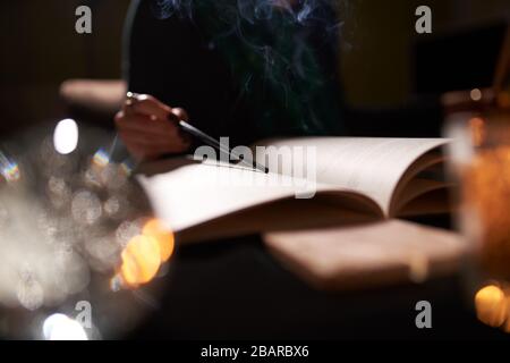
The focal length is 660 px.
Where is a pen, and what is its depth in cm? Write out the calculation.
Pixel: (207, 140)
Endpoints: (127, 94), (266, 172)
Size in pixels = √((266 - 127)² + (172 - 94)²) = 159 px
Physical size ≈ 14.0 cm
Depth = focal length · physical size / size in pixels = 660 · 14.0 / 159 = 58.1 cm
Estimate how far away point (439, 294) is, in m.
0.378
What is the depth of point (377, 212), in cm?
44.1
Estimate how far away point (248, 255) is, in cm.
41.8
